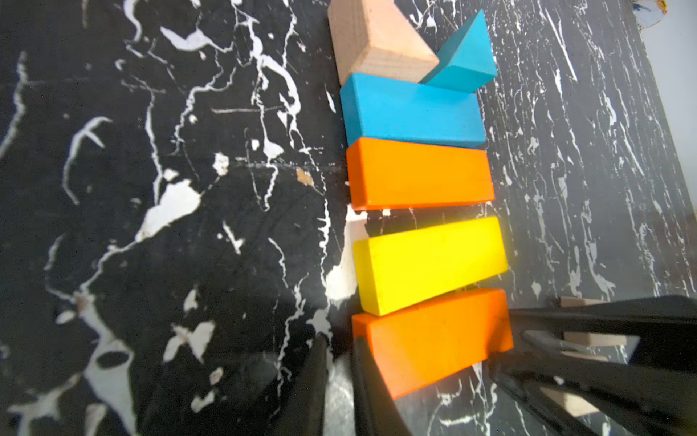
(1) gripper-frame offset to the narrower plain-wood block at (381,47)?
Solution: 1.7 cm right, 9.9 cm up and 5.7 cm forward, gripper frame.
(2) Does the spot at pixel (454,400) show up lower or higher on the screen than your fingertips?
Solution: The spot at pixel (454,400) is lower in the image.
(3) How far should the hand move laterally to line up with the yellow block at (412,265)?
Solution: 3.0 cm right.
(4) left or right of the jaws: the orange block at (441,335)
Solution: Should be right.
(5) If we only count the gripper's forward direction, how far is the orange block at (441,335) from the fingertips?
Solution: Approximately 1.0 cm.
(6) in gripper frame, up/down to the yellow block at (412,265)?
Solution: Shift 2.2 cm up to line up.
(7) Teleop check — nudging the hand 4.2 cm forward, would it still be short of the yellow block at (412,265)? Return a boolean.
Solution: False
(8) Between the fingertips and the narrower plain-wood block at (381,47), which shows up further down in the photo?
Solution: The fingertips are further down in the photo.
